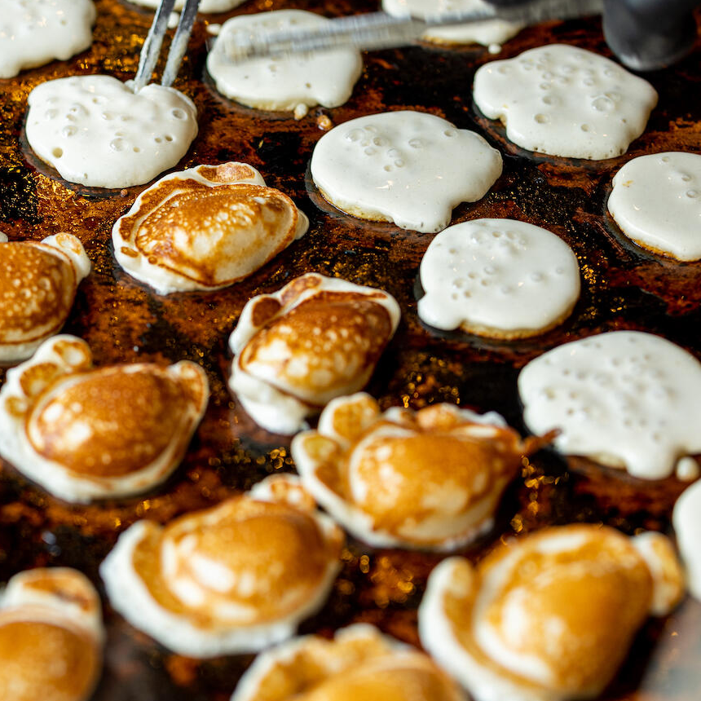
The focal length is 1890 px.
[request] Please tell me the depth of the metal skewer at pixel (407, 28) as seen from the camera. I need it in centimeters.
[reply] 46.0 cm.
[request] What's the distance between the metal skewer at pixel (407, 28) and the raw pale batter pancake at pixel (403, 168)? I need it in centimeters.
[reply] 3.7 cm.
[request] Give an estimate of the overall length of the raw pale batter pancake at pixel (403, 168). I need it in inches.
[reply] 1.9 in.
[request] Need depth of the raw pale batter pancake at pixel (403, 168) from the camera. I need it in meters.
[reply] 0.475 m.
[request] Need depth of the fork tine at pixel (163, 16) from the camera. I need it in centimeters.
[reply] 48.8 cm.
